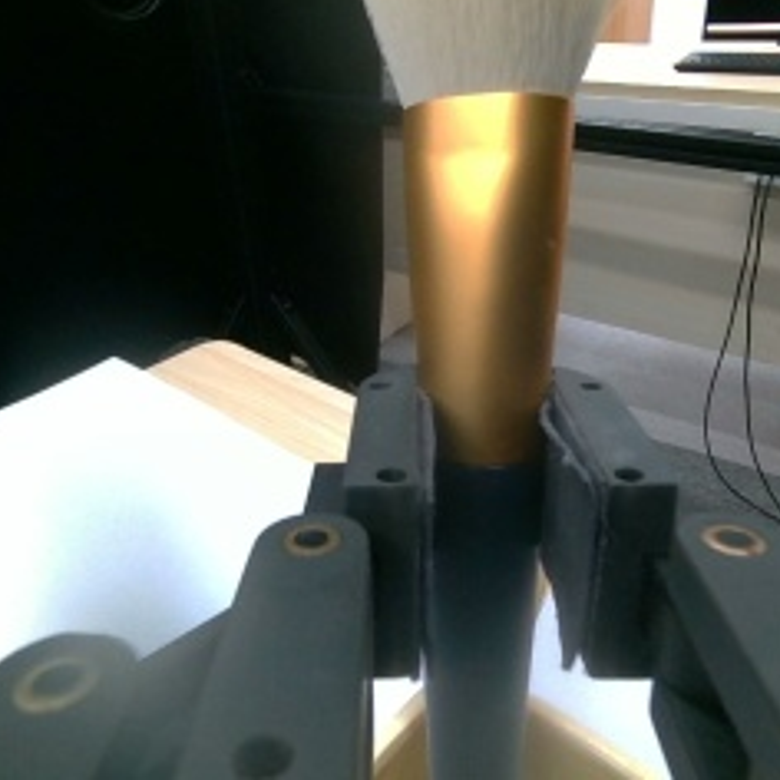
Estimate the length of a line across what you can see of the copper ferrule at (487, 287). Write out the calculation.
True size ≈ 4.5 cm
Endpoints: (487, 94), (487, 464)
Apparent size = 464 - 94 = 370 px
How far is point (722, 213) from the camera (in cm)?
128.4
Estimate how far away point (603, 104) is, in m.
1.159
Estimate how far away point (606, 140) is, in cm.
97.8
